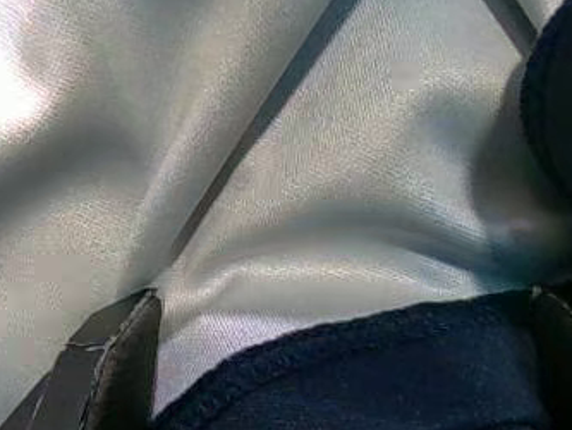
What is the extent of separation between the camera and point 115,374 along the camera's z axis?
0.082 meters

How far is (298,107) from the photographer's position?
0.099m

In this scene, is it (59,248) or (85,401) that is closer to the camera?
(85,401)

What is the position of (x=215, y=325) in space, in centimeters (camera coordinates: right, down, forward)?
(-1.0, 1.6, 10.1)

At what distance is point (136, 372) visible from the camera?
0.293 feet

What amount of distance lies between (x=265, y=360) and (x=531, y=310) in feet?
0.128

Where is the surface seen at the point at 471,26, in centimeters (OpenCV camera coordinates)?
(2.6, -2.6, 9.9)

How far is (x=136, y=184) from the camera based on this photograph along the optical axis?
0.103m

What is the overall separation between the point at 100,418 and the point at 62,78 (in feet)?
0.146

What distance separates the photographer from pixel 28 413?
0.249 feet

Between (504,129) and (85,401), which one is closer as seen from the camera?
(85,401)

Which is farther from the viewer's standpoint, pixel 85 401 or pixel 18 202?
pixel 18 202

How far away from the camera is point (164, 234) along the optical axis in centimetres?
10.2

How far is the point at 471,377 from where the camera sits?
91mm

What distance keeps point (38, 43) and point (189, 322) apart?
0.144ft

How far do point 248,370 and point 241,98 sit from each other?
0.036 m

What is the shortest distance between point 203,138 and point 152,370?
3.3 centimetres

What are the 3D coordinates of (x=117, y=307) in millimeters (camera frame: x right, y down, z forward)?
(-23, 13, 96)

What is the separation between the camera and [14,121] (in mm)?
92

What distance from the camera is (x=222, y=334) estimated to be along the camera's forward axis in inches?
3.95

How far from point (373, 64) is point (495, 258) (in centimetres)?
3.3
